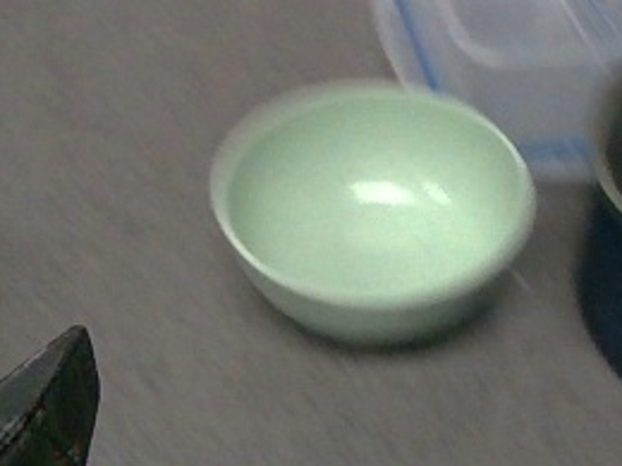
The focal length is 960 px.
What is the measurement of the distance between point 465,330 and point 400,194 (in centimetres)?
8.1

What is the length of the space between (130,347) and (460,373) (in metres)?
0.142

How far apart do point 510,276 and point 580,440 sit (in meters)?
0.091

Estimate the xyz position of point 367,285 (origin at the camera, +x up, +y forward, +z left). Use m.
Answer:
(-0.023, 0.437, -0.026)

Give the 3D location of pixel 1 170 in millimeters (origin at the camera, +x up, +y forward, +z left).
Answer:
(34, 516, 162)

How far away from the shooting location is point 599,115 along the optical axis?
0.391m

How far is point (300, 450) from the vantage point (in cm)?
38.6

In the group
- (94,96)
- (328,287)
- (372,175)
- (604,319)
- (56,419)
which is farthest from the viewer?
(94,96)

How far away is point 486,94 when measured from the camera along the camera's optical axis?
469 mm

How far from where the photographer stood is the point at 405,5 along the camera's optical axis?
1.917 feet

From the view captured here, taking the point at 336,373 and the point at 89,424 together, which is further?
the point at 336,373

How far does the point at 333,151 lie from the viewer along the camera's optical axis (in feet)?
1.528

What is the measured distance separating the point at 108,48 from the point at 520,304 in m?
0.313

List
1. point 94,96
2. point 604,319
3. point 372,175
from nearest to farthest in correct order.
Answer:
point 604,319
point 372,175
point 94,96

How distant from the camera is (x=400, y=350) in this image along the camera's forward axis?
41.9 cm

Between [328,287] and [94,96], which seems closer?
[328,287]

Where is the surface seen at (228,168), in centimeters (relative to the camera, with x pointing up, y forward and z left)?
(2.9, 42.4, 3.6)

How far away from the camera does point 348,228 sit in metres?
0.463

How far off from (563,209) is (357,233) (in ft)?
0.354

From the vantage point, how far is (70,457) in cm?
9.7

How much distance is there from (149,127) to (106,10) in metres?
0.140

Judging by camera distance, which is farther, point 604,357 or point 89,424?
point 604,357

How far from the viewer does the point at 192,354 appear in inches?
16.60
